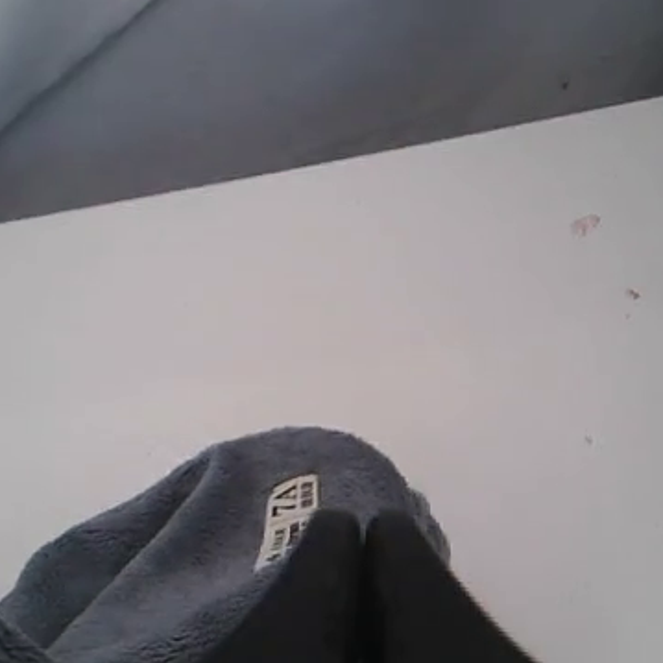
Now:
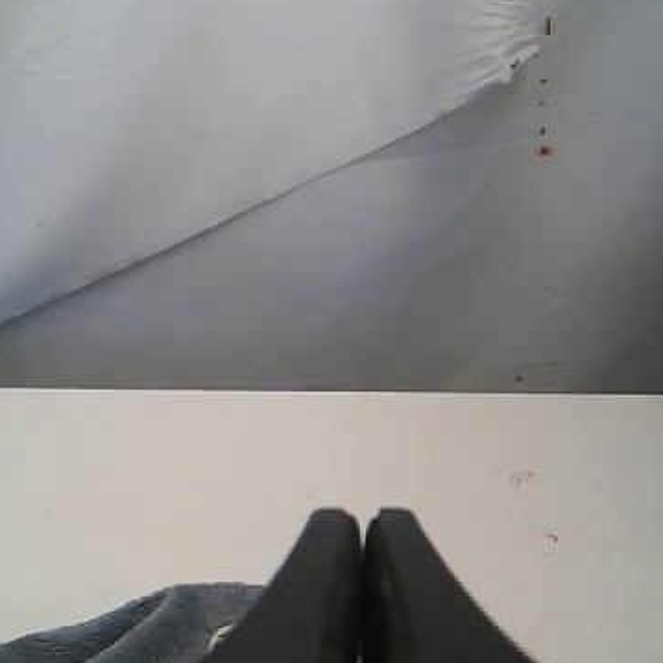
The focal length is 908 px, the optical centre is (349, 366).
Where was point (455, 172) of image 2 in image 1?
out of view
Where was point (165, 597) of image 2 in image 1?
[209, 461]
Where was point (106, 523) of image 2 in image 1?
[136, 366]
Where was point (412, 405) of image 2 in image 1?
[447, 156]
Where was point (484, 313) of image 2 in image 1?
[513, 15]
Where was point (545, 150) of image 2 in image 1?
out of view
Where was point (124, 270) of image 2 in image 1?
[97, 53]
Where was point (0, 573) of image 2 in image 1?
[38, 444]
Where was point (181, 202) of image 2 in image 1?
out of view
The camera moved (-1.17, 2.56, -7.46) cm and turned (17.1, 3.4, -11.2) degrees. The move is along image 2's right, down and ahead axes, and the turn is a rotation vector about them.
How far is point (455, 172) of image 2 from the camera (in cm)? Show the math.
Same point in image 1: out of view, so can't triangulate
Depth ≈ 89.4 cm
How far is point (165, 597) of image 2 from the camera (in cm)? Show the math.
Same point in image 1: (209, 461)
Lens distortion: small
Corrected for the turn = (209, 461) rotated by (-17.1, -3.4, 11.2) degrees = (95, 715)
Shift in y = 715 − 597 = 118 px
Pixels from centre = 715 − 366 = 349 px
Depth = (focal length × move down − pixels from centre × move ahead) / shift = (908 × 2.56 − 349 × (-7.46)) / 118 = (2324.48 − (-2603.54)) / 118 = 4928.02 / 118 = 41.8 cm
